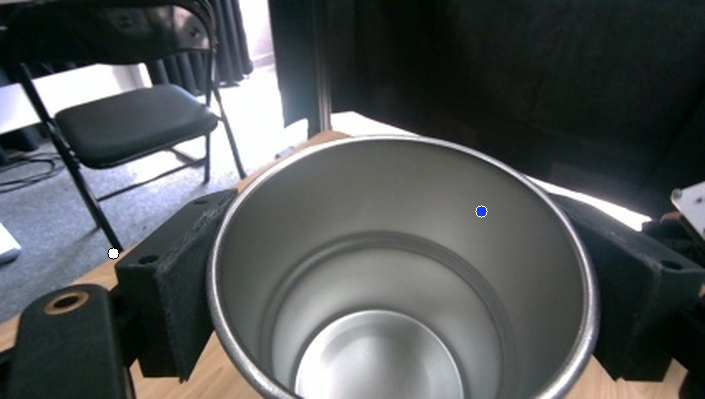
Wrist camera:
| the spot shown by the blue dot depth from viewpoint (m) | 0.094 |
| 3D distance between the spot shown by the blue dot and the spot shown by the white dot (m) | 1.422 |
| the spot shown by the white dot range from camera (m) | 1.221 |
